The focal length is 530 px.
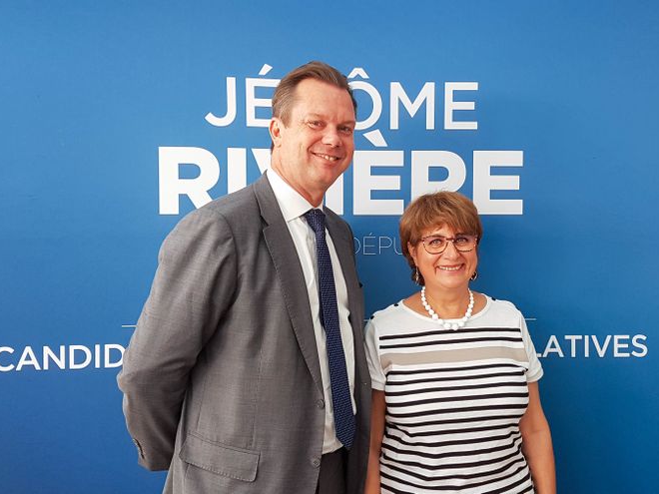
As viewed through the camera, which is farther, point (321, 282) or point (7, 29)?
point (7, 29)

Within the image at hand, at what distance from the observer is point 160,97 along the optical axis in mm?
1684

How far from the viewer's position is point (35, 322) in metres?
1.67

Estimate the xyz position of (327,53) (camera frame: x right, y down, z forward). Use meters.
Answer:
(-0.01, -0.63, 1.74)

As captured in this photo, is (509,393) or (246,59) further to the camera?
(246,59)

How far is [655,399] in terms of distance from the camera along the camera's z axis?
1900 millimetres

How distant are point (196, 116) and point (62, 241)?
0.58 m

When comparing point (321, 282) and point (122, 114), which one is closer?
point (321, 282)

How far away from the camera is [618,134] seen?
72.3 inches

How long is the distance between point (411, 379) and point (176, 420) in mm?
598

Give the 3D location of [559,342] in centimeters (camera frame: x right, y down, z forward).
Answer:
(80, 33, 187)

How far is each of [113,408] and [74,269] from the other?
467 mm

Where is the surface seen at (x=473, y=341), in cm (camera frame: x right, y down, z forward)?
(38, 25, 142)

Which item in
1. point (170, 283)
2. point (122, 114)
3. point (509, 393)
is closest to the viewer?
point (170, 283)

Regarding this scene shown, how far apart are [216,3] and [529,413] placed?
5.11ft

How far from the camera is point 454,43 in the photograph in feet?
5.80

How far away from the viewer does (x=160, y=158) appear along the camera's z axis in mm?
1689

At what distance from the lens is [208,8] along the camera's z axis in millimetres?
1684

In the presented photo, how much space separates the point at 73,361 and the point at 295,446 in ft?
2.97

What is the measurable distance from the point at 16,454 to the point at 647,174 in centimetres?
229

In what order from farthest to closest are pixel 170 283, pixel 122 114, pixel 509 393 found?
pixel 122 114, pixel 509 393, pixel 170 283

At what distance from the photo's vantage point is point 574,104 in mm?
1818

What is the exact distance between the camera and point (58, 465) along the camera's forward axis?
1.71 metres
